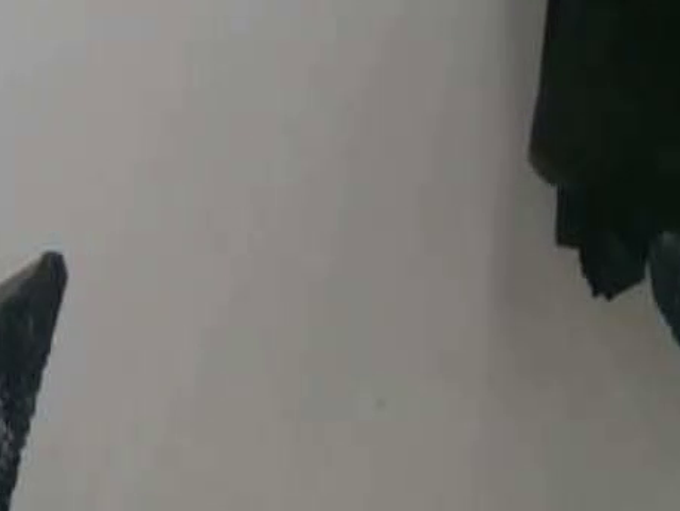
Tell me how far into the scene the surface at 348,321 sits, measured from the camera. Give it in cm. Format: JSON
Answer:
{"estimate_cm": 51.7}
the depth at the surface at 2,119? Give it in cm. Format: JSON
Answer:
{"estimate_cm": 48.8}
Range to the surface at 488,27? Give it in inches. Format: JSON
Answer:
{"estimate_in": 18.7}
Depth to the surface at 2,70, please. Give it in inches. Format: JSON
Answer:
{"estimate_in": 18.9}
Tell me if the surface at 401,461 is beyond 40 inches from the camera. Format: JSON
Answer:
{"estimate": false}
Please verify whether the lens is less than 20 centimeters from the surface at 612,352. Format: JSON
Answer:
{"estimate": false}
